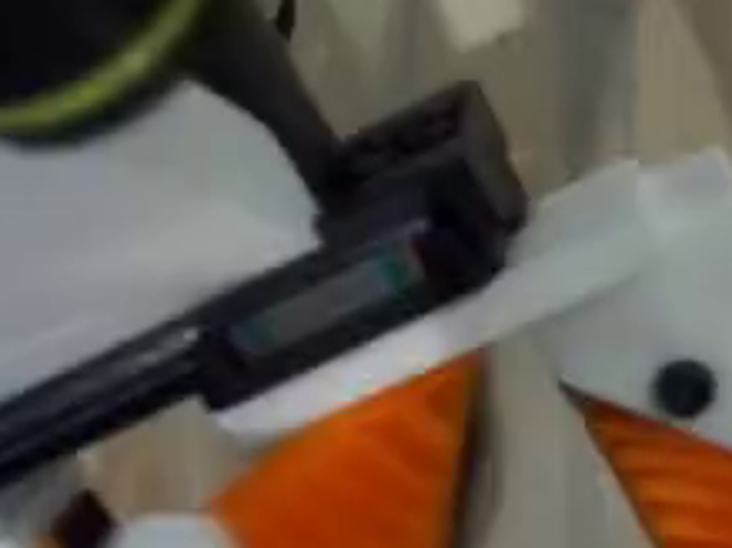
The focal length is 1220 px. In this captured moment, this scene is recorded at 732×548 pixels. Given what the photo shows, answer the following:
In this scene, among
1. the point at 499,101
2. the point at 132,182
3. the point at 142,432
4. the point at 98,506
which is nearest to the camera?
the point at 132,182

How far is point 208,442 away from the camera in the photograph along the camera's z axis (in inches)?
16.24

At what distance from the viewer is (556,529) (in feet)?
1.312

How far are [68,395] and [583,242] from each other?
0.077 m

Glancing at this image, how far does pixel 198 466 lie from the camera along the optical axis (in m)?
0.416

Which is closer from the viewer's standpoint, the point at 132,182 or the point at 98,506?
the point at 132,182

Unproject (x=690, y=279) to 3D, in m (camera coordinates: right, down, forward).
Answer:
(0.049, 0.001, 0.183)

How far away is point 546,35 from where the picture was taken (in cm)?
35.4

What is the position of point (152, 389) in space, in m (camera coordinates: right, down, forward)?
(-0.030, 0.017, 0.189)

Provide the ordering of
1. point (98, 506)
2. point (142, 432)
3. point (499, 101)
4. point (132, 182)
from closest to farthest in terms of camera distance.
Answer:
point (132, 182)
point (98, 506)
point (499, 101)
point (142, 432)

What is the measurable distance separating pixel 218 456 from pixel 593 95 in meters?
0.168

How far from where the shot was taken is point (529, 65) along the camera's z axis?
35.8cm

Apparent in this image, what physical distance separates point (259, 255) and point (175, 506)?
26.6 centimetres

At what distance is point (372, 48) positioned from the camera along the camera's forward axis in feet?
1.196

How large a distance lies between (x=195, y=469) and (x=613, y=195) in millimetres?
259

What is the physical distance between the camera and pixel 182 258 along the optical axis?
163 millimetres

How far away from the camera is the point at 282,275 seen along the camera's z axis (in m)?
0.177

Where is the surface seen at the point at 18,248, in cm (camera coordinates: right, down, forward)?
(-3.5, -0.2, 14.0)

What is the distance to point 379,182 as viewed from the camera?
17.8 cm

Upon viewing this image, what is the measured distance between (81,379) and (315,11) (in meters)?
0.201
